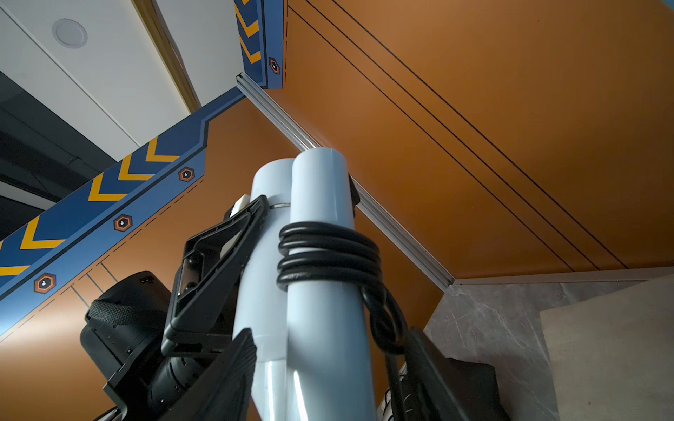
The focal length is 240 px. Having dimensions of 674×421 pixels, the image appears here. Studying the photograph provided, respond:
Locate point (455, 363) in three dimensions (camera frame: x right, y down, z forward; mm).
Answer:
(203, 237, 380)

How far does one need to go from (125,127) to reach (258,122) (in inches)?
65.83

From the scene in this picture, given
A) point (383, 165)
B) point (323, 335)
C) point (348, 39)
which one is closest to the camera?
point (323, 335)

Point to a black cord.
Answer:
[328,255]

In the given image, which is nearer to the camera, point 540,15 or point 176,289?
point 176,289

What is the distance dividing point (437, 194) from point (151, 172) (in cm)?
79.0

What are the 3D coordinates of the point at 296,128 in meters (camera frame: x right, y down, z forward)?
(-0.112, -0.243, 0.798)

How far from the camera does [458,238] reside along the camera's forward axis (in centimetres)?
60.8

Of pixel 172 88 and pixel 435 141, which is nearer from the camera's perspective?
pixel 435 141

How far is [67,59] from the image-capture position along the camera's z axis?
1.296 m

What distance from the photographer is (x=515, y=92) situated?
33.1 cm

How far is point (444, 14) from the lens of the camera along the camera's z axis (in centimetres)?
33.1

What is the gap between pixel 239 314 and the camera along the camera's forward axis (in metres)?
0.125

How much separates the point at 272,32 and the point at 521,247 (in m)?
0.740

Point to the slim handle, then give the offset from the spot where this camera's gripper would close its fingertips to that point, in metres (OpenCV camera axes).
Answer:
(324, 309), offset (-0.003, -0.015, -0.008)

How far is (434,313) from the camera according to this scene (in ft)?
2.171

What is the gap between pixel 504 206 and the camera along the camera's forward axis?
1.495ft

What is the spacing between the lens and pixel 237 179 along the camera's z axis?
73.8 centimetres

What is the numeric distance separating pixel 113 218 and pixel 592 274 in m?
1.062
